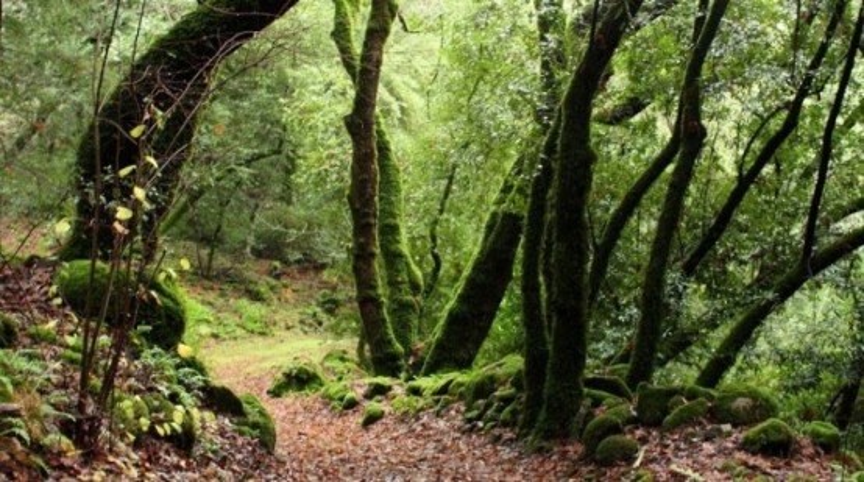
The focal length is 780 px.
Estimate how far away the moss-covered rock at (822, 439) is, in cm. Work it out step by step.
Opposite edges: (803, 432), (841, 432)
Actual size ≈ 31.5 cm
Size in pixels = 841 − 803 = 38 px
Depth = focal length × actual size / size in pixels = 780 × 31.5 / 38 = 646.6 cm
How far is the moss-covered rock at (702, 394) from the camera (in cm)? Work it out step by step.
Opposite edges: (685, 391), (716, 394)
Actual size ≈ 29.2 cm
Size in pixels = √((716 − 685)² + (394 − 391)²) = 31 px
Depth = focal length × actual size / size in pixels = 780 × 29.2 / 31 = 734.7 cm
